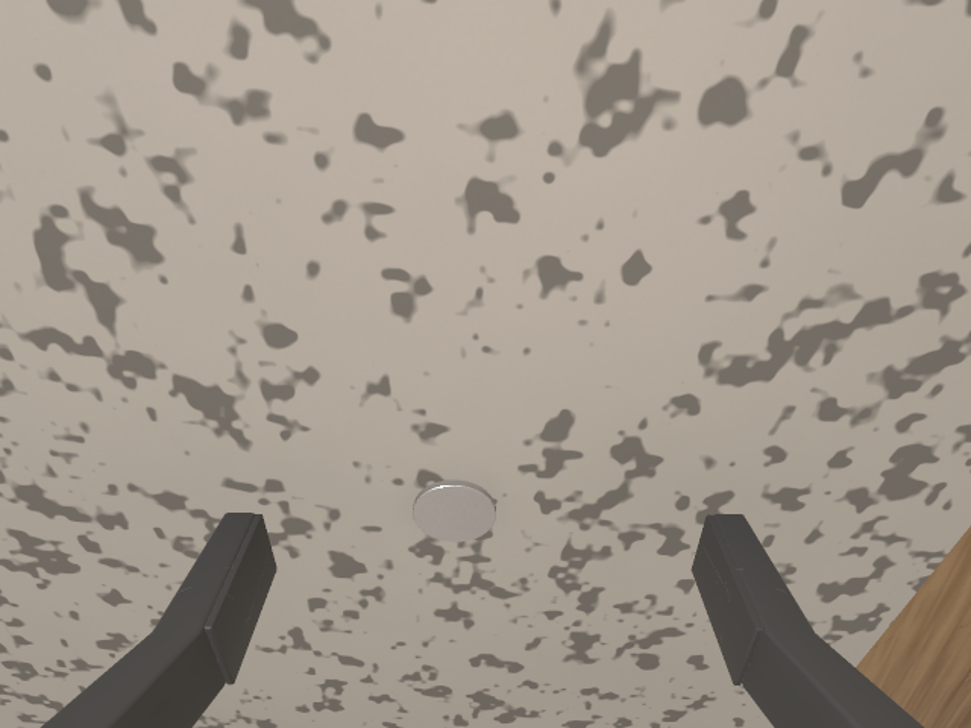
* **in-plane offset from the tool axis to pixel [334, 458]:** left by 33 millimeters / up by 11 millimeters
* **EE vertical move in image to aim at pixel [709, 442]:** up
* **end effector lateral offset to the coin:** left by 7 millimeters
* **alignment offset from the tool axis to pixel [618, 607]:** right by 37 millimeters / down by 45 millimeters
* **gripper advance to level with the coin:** 13 millimeters
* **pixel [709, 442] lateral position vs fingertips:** right by 49 millimeters
